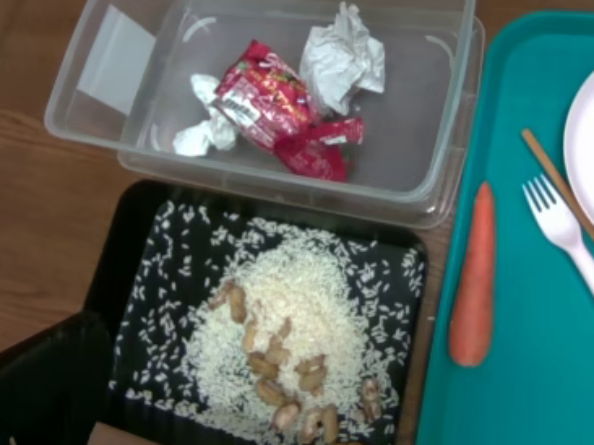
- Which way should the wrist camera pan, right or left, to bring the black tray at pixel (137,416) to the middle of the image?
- Left.
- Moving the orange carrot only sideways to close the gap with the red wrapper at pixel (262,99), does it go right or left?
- Left.
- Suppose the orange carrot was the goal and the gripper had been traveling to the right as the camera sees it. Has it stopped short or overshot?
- Stopped short.
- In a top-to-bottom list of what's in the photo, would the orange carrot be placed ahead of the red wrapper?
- No.
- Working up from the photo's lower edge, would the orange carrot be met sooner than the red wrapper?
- Yes.
